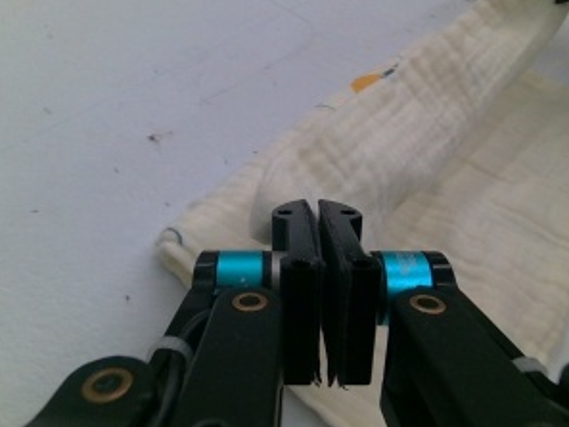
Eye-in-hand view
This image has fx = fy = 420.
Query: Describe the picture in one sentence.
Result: A black robotic gripper with shiny blue parts is held over a crinkly cream cloth, partly folded over, on a pale surface with small specks.
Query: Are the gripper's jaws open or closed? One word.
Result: Closed
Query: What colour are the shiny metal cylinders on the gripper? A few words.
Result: Bright turquoise blue
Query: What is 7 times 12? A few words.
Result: It is 84
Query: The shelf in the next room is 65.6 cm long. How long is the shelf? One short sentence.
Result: The shelf is 65.6 cm long.
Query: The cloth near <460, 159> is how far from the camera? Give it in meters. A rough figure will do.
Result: 0.24m.
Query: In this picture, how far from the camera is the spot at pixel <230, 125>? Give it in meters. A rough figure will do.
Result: 0.23m.
